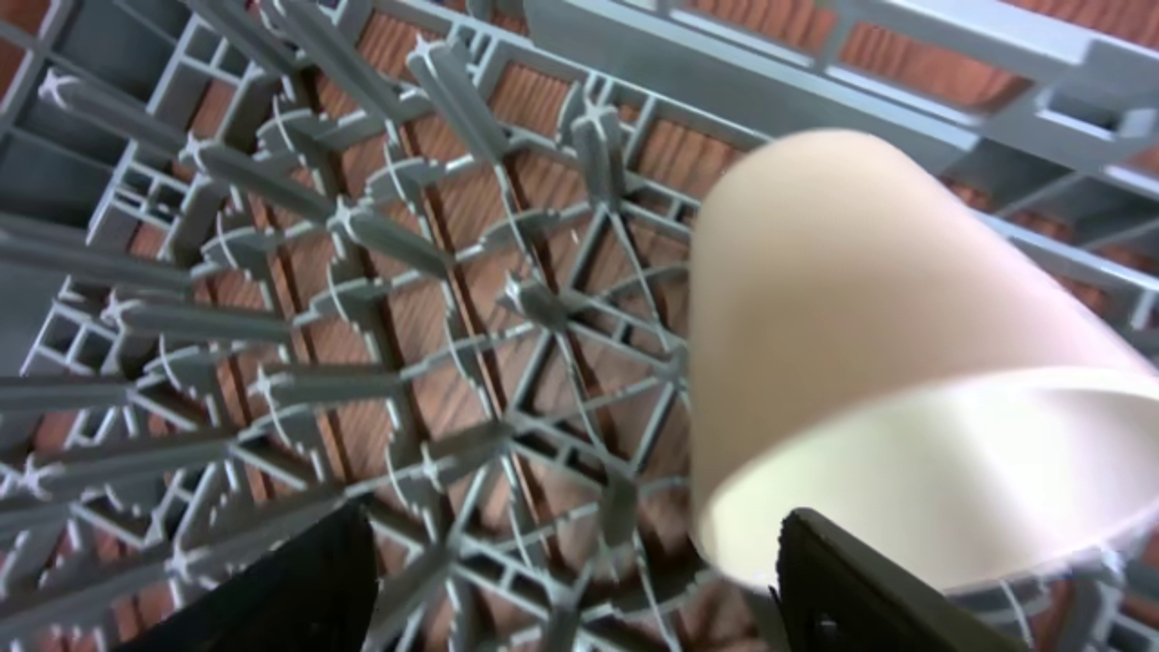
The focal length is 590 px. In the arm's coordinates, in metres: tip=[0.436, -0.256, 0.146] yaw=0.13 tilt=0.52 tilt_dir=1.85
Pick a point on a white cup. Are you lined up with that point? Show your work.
White cup: pixel (870, 326)
Spot straight below the gripper: (604, 445)
Gap right in the image ≈ 0.046 m
Gap up in the image ≈ 0.033 m
Image right, in the arm's axes = (cos(yaw), sin(yaw)) = (cos(0.13), sin(0.13)) = (0.992, 0.130)
Image up, in the arm's axes = (-sin(yaw), cos(yaw)) = (-0.130, 0.992)
Move = gap right × image right + gap up × image up = 0.046 × (0.992, 0.130) + 0.033 × (-0.130, 0.992) = (0.041, 0.039) m
Goal = tip + move = (0.436, -0.256) + (0.041, 0.039) = (0.477, -0.217) m
Length of the move = √(0.041² + 0.039²) = 0.057 m
Lined up (within 0.02 m)? 0.057 ≥ 0.02, so no
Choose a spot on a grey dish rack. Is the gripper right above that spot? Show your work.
Grey dish rack: pixel (363, 272)
Spot straight below the gripper: (604, 445)
Gap right in the image ≈ -0.102 m
Gap up in the image ≈ 0.069 m
Image right, in the arm's axes = (cos(yaw), sin(yaw)) = (cos(0.13), sin(0.13)) = (0.992, 0.130)
Image up, in the arm's axes = (-sin(yaw), cos(yaw)) = (-0.130, 0.992)
Move = gap right × image right + gap up × image up = -0.102 × (0.992, 0.130) + 0.069 × (-0.130, 0.992) = (-0.110, 0.055) m
Goal = tip + move = (0.436, -0.256) + (-0.110, 0.055) = (0.326, -0.201) m
Length of the move = √((-0.110)² + 0.055²) = 0.123 m
Lined up (within 0.02 m)? 0.123 ≥ 0.02, so no
